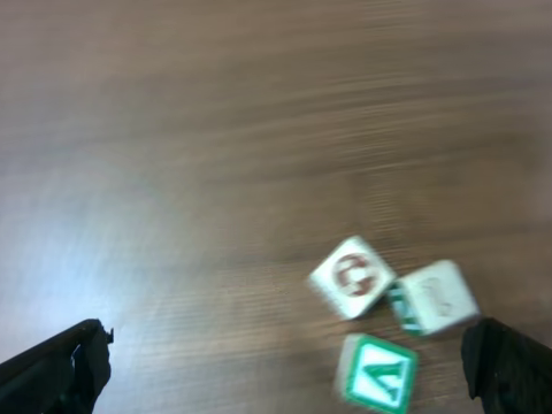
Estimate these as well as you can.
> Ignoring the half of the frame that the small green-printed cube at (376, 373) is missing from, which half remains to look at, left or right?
right
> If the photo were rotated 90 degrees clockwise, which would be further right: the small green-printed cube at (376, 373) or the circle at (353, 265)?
the circle
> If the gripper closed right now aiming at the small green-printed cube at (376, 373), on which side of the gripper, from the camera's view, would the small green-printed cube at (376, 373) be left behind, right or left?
right
